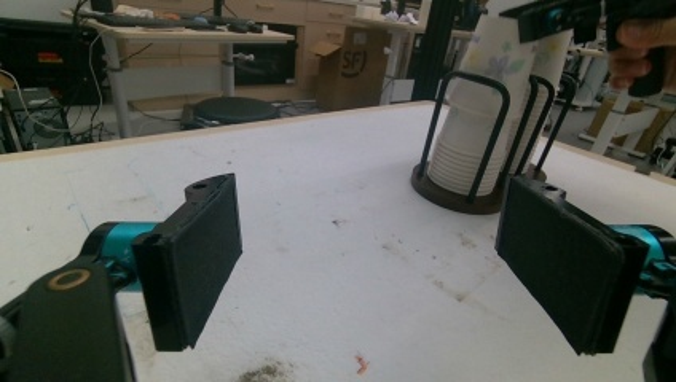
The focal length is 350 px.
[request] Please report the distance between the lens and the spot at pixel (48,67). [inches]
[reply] ~77.0 inches
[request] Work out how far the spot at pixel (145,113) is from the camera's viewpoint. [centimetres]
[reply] ~225.7 centimetres
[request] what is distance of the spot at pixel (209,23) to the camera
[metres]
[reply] ~1.605 metres
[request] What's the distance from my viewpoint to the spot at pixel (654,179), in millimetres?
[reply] ~524 millimetres
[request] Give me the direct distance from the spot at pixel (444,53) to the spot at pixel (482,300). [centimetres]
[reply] ~162.0 centimetres
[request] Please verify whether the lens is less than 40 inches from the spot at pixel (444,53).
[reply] no
